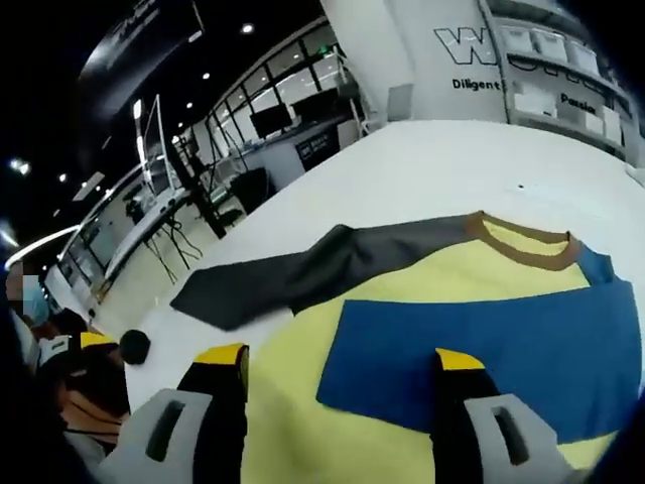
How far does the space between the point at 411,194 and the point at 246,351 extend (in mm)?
279

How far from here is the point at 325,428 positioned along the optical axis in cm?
10.3

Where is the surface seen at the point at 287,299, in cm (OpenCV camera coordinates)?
(-4.5, 4.6, 20.1)

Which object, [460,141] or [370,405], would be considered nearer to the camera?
[370,405]

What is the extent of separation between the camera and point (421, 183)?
0.991 feet

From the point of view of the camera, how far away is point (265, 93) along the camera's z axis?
126.98 inches

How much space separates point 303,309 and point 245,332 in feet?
0.222

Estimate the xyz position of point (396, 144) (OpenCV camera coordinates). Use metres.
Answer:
(0.167, -0.291, 0.504)

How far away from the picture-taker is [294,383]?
0.442 feet

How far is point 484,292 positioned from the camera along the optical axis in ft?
0.442

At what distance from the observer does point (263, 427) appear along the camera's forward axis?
0.363 ft

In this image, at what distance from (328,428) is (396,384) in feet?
0.175

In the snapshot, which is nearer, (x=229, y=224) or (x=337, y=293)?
(x=337, y=293)

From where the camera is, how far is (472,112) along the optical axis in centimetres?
152.4

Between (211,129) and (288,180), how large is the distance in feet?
16.055

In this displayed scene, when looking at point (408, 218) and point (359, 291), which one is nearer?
point (359, 291)

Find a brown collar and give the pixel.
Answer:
[529, 247]

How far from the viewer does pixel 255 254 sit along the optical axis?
296mm

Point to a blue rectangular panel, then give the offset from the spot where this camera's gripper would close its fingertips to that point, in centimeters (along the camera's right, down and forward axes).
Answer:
(484, 348), offset (8.7, 0.7, -2.4)
